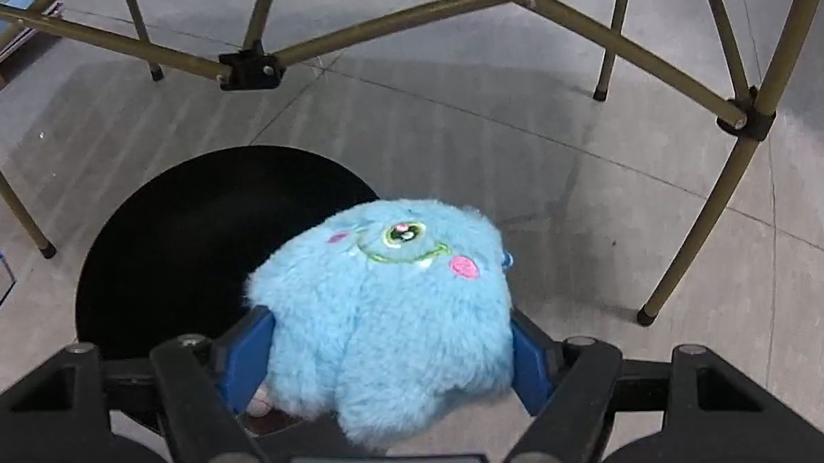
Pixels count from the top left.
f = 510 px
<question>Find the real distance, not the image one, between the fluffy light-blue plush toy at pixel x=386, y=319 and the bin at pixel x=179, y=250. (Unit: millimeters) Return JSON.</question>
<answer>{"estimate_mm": 324}</answer>
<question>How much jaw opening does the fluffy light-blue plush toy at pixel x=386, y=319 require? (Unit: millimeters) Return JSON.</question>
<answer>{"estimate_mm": 63}</answer>
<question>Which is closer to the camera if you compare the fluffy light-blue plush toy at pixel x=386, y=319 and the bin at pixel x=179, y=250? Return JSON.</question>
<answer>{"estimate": "fluffy light-blue plush toy"}</answer>
